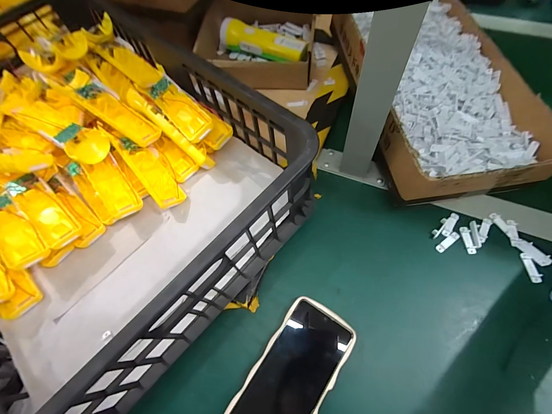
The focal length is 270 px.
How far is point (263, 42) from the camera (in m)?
0.494
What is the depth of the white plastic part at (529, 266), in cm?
34.1
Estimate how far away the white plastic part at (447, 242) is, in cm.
36.3
